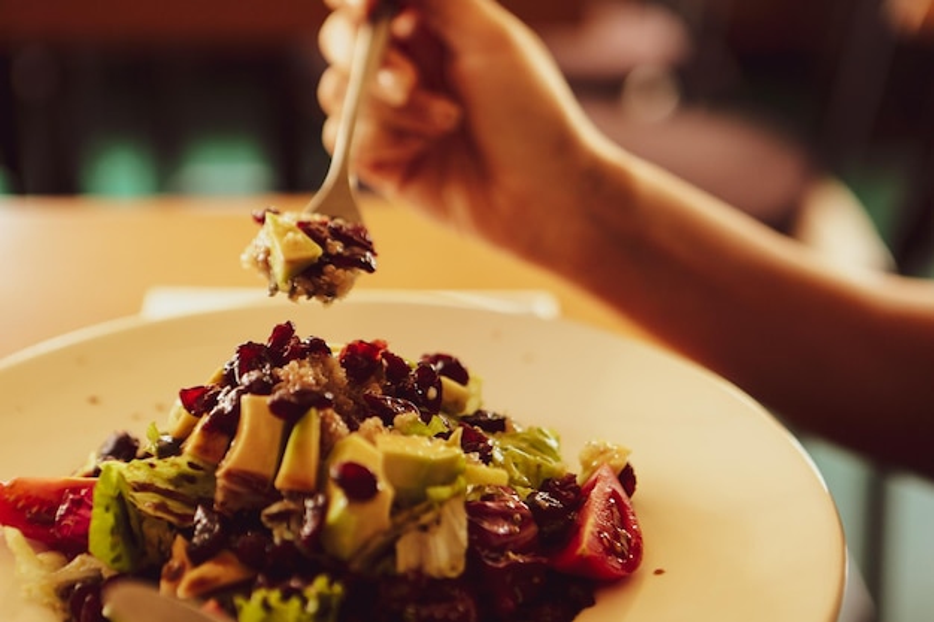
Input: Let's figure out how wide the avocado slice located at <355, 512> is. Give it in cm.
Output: 1.7 centimetres
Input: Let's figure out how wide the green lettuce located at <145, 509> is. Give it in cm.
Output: 3.9 centimetres
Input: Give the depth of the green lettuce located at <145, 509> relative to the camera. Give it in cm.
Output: 46.1 centimetres
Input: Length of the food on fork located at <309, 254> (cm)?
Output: 4.0 centimetres
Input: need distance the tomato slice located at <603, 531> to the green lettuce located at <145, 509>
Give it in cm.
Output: 12.8 centimetres
